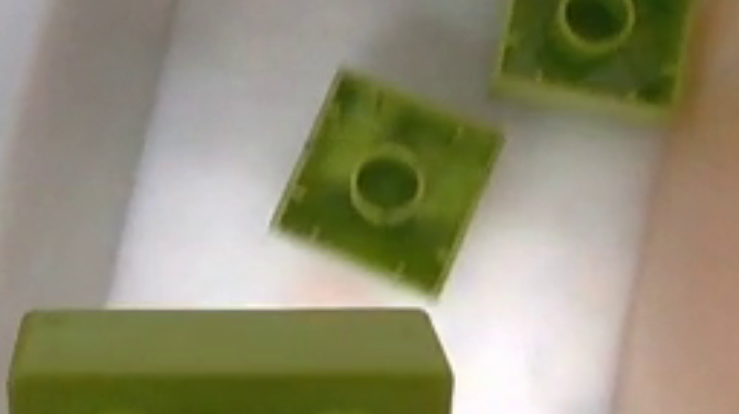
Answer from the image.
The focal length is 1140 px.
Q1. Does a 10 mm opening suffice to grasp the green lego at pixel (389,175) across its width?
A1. Nope

